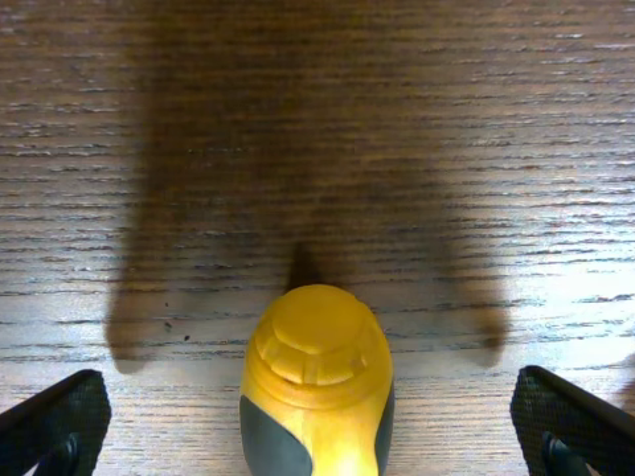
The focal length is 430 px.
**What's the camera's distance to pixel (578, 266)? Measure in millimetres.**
Roughly 89 mm.

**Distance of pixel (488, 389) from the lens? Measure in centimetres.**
Roughly 10.6 cm from the viewpoint.

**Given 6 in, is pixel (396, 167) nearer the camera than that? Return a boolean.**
True

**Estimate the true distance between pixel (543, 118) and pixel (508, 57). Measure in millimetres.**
Around 13 mm.

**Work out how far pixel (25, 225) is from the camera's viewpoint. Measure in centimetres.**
Close to 8.3 cm.

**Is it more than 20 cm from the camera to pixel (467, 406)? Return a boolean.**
False

